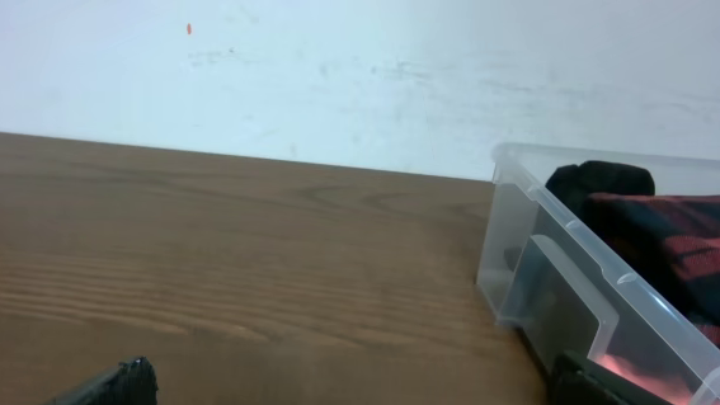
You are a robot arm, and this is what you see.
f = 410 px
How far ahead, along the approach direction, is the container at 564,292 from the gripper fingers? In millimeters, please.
156
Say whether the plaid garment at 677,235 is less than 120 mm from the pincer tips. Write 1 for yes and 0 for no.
0
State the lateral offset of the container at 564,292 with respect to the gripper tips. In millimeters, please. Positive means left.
-148
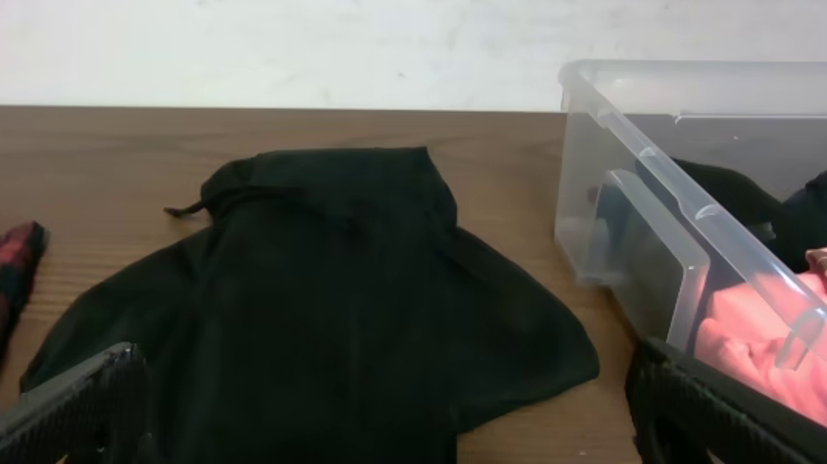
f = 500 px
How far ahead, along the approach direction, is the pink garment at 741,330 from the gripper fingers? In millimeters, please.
95
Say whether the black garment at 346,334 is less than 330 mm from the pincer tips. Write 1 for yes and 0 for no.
1
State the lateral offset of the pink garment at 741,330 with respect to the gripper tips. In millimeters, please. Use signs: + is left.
-156
